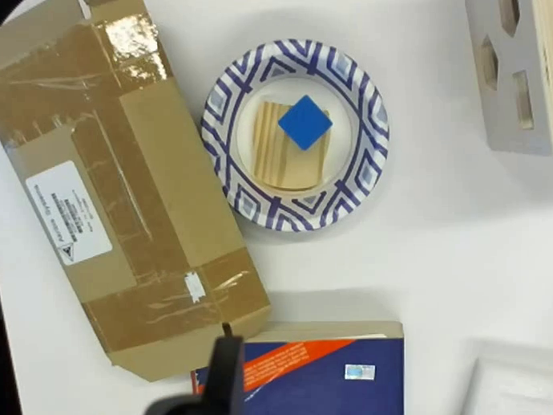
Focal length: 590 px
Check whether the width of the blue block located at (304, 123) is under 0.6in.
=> nope
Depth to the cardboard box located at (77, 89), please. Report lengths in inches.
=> 17.2in
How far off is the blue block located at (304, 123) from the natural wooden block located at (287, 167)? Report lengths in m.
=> 0.040m
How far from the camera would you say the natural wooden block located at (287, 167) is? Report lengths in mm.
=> 505mm
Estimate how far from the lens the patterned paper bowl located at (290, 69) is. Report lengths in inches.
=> 18.9in
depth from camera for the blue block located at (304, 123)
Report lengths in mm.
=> 491mm
